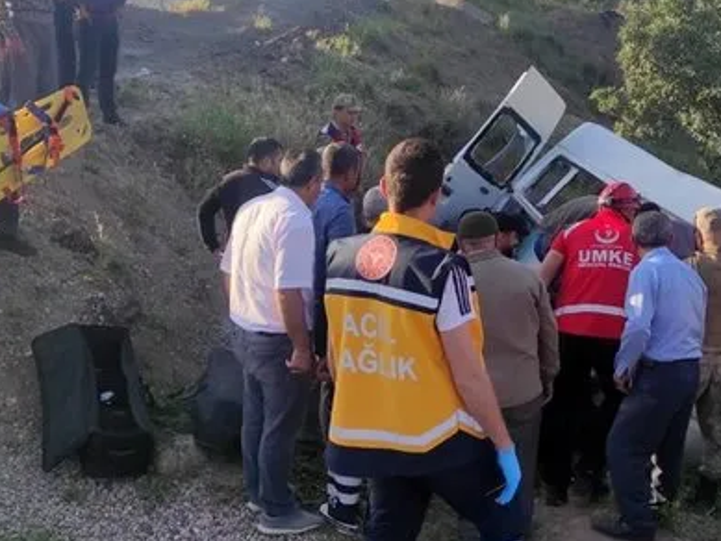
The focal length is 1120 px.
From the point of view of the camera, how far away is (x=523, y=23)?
25697 millimetres

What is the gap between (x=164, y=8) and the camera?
19634 mm

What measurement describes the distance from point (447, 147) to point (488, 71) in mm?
5805

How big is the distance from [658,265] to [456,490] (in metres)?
1.91

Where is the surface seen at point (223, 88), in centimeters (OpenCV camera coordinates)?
(-153, -205, 1272)

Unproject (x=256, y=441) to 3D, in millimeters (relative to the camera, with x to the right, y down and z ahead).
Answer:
(-473, 787, 5213)

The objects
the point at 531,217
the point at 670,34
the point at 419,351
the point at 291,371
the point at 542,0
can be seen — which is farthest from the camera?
the point at 542,0

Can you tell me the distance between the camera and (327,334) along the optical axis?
4020mm

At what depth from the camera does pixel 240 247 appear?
4.99 m

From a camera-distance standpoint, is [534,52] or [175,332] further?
[534,52]

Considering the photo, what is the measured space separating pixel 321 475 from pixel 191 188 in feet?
16.8

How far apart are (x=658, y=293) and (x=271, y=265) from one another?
5.83 ft

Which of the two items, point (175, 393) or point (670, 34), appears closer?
point (175, 393)

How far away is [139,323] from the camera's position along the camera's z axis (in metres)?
7.59

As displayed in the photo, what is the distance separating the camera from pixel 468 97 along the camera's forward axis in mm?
17946

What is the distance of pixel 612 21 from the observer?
93.1 ft

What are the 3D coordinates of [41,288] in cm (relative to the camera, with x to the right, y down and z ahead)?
(-194, 11, 705)

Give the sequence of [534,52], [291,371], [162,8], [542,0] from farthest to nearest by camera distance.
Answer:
[542,0] > [534,52] > [162,8] > [291,371]

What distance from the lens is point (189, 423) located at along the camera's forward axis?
6.08 metres

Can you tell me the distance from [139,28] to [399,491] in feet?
45.9

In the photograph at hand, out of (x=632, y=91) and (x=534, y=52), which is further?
(x=534, y=52)

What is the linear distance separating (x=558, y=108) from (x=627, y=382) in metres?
5.40

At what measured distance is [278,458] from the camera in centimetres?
501
